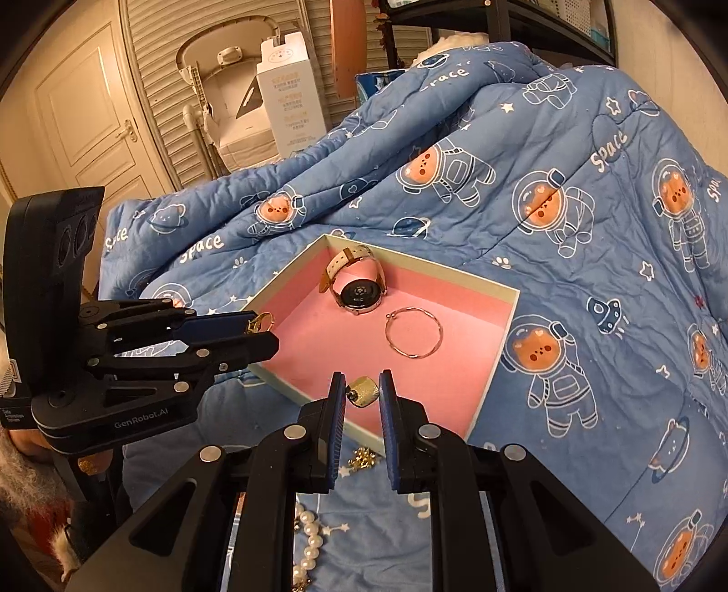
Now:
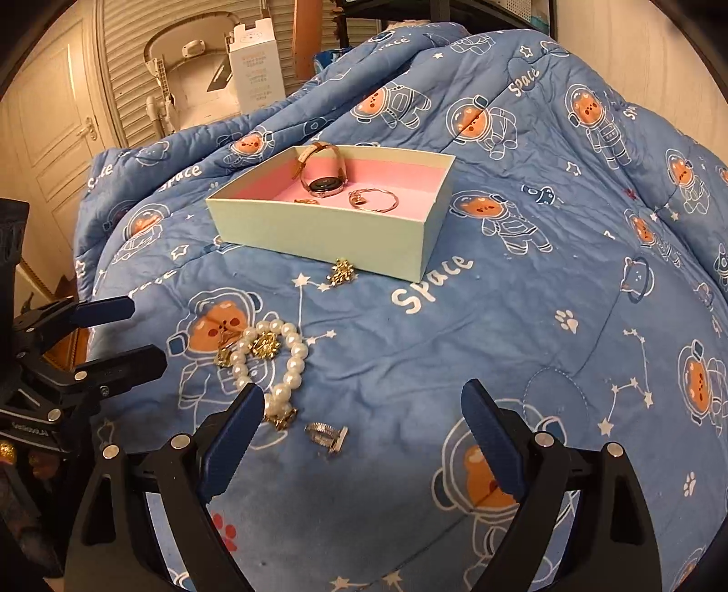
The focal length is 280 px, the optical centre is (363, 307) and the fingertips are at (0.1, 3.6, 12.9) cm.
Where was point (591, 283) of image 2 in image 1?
[620, 463]
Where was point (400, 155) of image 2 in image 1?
[452, 275]
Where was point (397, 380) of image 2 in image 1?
[393, 574]
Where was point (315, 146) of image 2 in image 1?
[347, 258]
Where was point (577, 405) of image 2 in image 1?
out of view
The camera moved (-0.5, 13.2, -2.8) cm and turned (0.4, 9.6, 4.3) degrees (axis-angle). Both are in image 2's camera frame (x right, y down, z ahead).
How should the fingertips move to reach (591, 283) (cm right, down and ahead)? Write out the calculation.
Same point in image 1: (620, 463)
Lens distortion: too large to triangulate
Depth by eye ≈ 17.9 cm
Right of the camera ≈ 19.3 cm
Down from the camera ≈ -2.1 cm
Offset = (right, down, depth) − fingertips = (19.3, -2.1, 17.9) − (0.1, 3.6, 12.9) = (19.2, -5.7, 5.0) cm
Would closing now pinch that exact spot? no
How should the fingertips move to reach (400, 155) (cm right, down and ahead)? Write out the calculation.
Same point in image 1: (452, 275)
Lens distortion: too large to triangulate
Depth by eye ≈ 26.4 cm
Right of the camera ≈ 3.9 cm
Down from the camera ≈ -16.1 cm
Offset = (right, down, depth) − fingertips = (3.9, -16.1, 26.4) − (0.1, 3.6, 12.9) = (3.8, -19.7, 13.5) cm
Would closing now pinch that exact spot? no
